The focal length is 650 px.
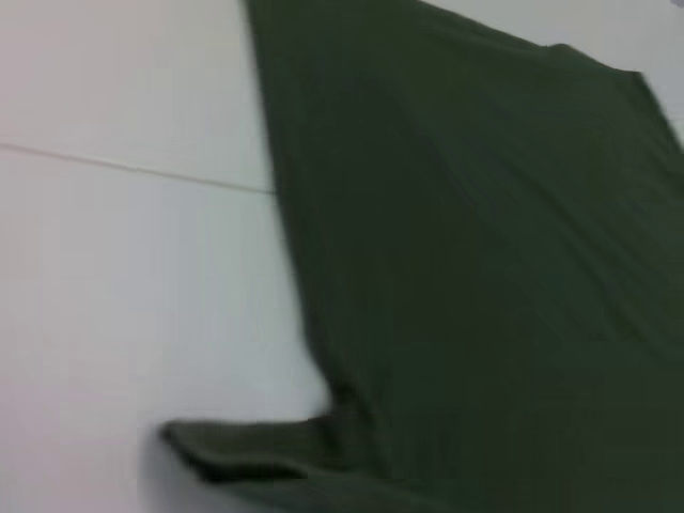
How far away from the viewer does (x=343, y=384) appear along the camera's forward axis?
13.17 inches

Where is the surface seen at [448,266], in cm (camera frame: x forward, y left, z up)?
(42.4, -7.4, -0.4)

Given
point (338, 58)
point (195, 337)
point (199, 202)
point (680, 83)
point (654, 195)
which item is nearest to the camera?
point (195, 337)

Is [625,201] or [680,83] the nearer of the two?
[625,201]

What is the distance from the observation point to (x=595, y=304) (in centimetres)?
47.2

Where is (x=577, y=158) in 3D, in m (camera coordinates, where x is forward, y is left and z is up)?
(0.591, -0.219, 0.092)

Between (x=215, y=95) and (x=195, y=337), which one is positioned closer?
(x=195, y=337)

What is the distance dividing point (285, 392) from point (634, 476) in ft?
0.720

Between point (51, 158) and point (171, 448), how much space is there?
163 mm

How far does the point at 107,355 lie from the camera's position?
287 millimetres

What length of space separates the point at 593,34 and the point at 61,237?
2.351ft

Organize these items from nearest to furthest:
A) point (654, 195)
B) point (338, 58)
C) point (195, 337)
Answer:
1. point (195, 337)
2. point (338, 58)
3. point (654, 195)

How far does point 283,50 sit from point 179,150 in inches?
5.87

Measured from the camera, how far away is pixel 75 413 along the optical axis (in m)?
0.267

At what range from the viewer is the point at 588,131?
0.632 meters

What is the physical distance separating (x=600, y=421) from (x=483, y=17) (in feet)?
1.479

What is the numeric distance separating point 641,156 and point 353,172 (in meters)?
0.368

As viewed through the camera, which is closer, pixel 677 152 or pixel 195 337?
pixel 195 337

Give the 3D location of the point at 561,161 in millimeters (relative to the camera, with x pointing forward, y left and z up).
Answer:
(573, -198, 87)

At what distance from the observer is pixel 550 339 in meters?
0.426

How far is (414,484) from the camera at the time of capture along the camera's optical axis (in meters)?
0.314

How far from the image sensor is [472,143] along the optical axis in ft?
1.723

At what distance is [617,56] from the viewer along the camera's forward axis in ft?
2.606
